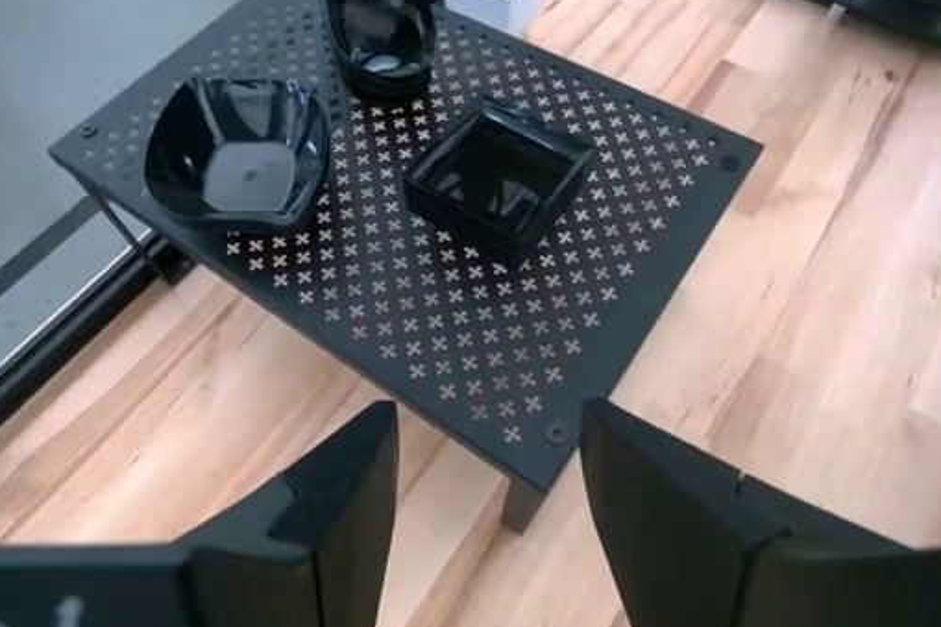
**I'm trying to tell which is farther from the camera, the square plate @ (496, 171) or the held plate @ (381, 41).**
The held plate

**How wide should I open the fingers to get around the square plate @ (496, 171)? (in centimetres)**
6.4 centimetres

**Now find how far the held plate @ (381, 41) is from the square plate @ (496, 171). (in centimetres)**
11.1 centimetres

